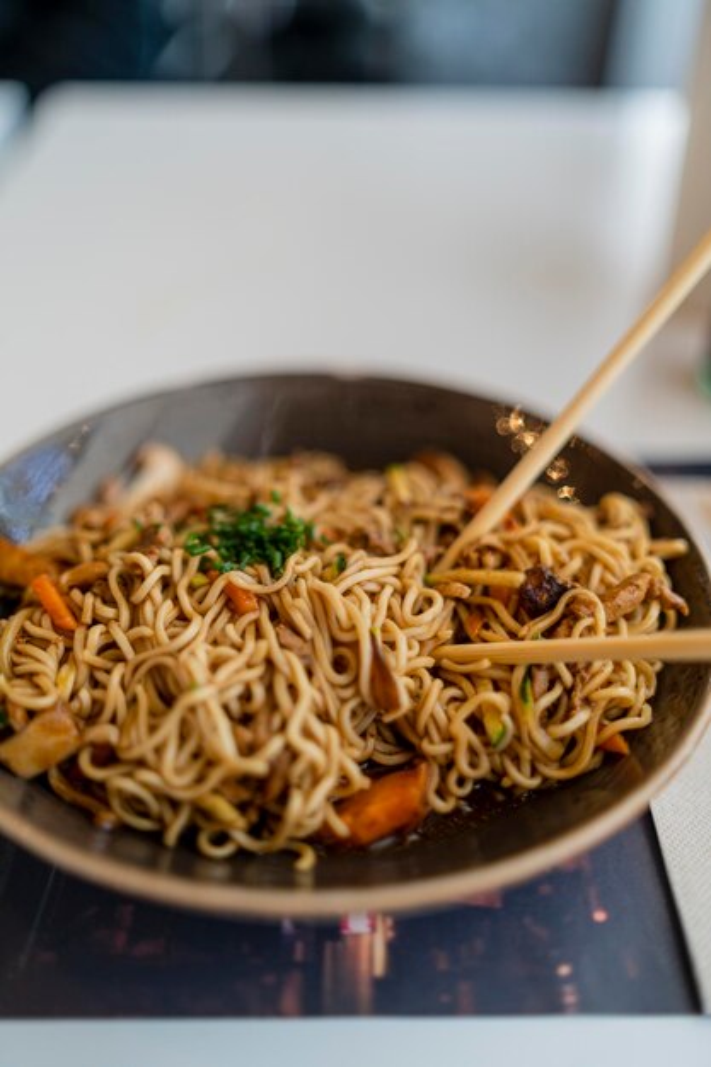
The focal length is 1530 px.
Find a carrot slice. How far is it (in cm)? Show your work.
Position in the image: (386, 805)
Edges: (348, 829), (427, 779)
Size in the image = √((427 - 348)² + (829 - 779)²) = 93 px
Actual size ≈ 2.7 cm
Distance = focal length × actual size / size in the image = 1530 × 2.7 / 93 = 44.4 cm
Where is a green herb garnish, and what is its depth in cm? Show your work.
Position in the image: (249, 537)
Edges: (184, 541), (312, 536)
Size in the image = √((312 - 184)² + (541 - 536)²) = 128 px
Actual size ≈ 4.1 cm
Distance = focal length × actual size / size in the image = 1530 × 4.1 / 128 = 49.0 cm
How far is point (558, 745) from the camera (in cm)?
46.1
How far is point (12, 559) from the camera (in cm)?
50.2
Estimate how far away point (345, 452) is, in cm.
59.3
